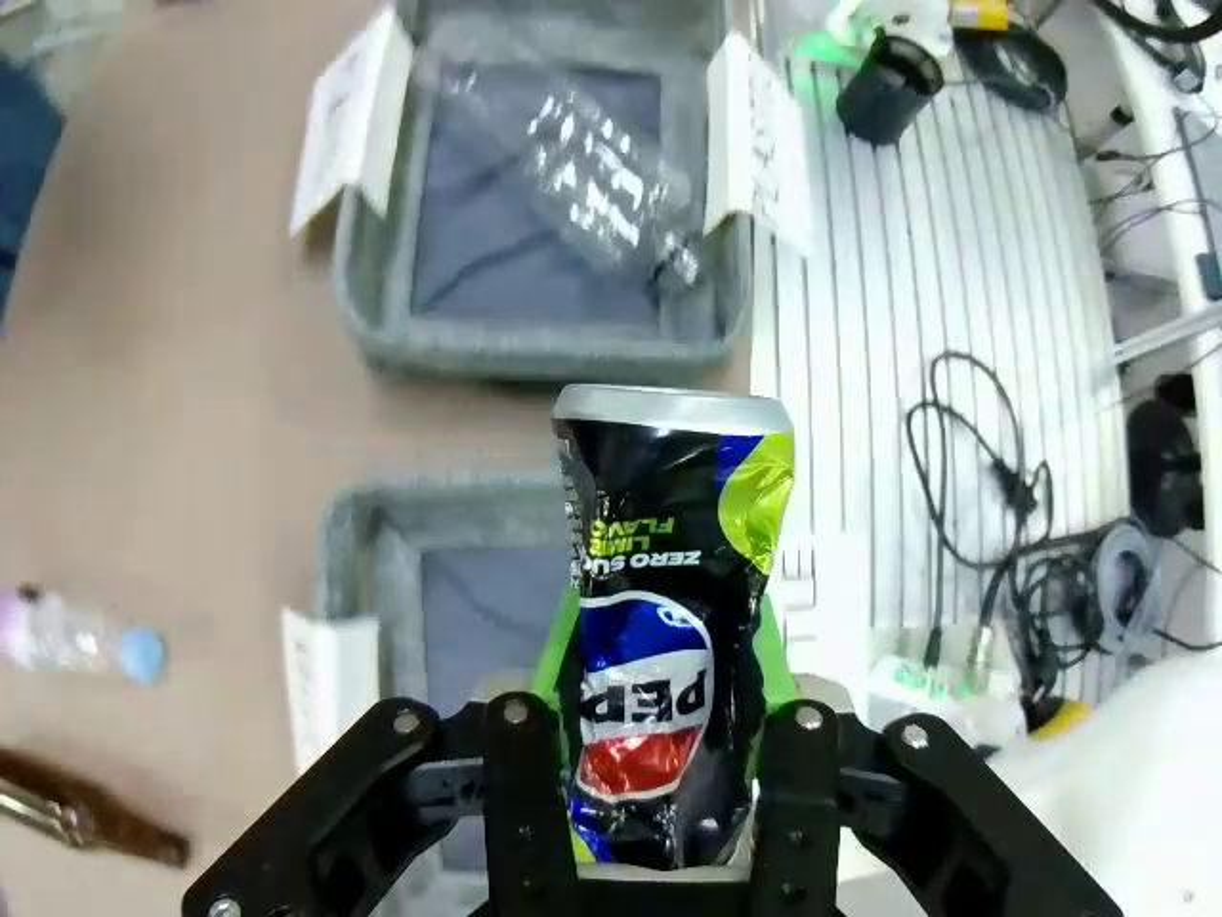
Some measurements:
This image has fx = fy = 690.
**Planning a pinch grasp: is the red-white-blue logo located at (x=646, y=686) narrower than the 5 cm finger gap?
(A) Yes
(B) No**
(A)

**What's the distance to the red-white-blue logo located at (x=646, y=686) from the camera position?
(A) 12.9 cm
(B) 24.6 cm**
(A)

